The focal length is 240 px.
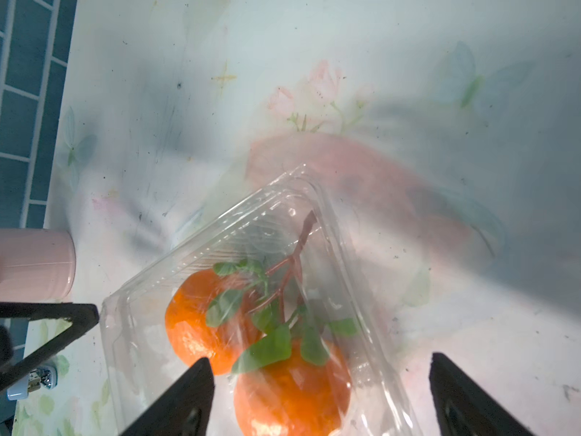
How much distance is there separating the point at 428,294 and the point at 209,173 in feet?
0.662

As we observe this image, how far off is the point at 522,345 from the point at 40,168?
2.088 ft

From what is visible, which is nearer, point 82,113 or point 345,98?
point 345,98

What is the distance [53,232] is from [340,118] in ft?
1.364

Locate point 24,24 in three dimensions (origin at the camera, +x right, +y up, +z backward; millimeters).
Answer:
(-386, 264, -412)

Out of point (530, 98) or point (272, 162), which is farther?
point (272, 162)

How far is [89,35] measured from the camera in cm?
38.3

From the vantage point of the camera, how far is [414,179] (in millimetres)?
143

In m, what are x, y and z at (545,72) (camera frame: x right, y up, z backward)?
(0.130, 0.070, -0.115)

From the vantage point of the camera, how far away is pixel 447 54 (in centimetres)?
14.0

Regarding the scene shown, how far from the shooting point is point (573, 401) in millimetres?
99

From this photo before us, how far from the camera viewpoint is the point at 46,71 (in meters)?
0.436

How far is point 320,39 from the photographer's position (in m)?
0.186

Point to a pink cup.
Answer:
(20,260)

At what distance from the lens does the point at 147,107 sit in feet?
0.980

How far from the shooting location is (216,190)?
232 millimetres

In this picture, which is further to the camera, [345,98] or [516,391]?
[345,98]

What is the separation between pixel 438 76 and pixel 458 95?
16mm
